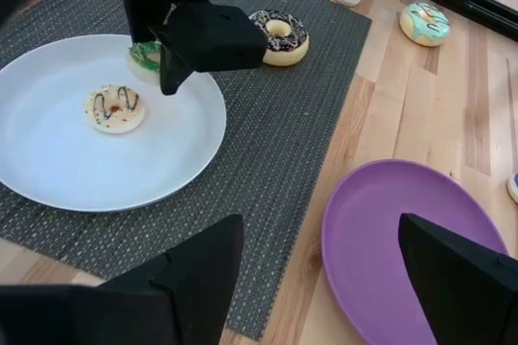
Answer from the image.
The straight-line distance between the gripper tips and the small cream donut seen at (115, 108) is two hundred forty-nine millimetres.
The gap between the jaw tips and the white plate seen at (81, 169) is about two hundred forty-two millimetres.
